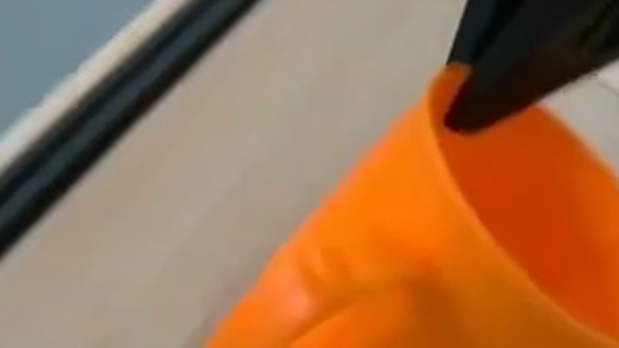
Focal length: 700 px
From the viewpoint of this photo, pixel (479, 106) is 18.7cm away.
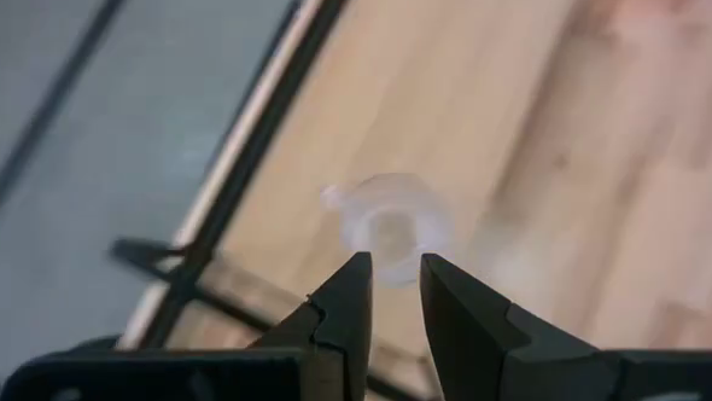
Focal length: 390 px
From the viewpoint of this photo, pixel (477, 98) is 35.4cm away.
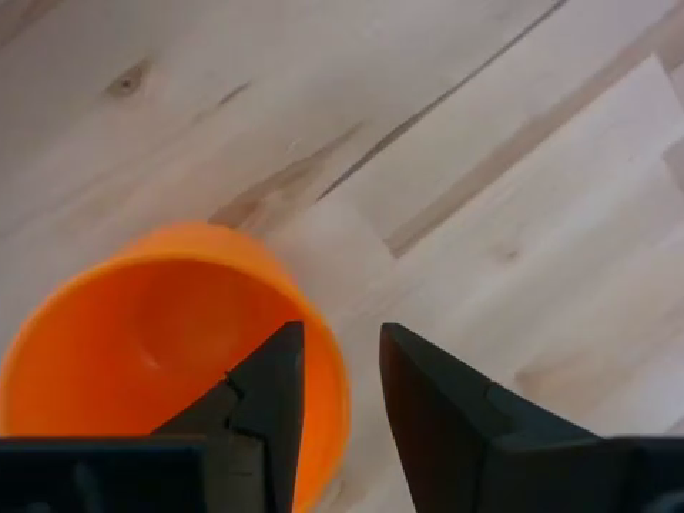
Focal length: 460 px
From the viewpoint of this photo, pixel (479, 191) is 21.7cm away.
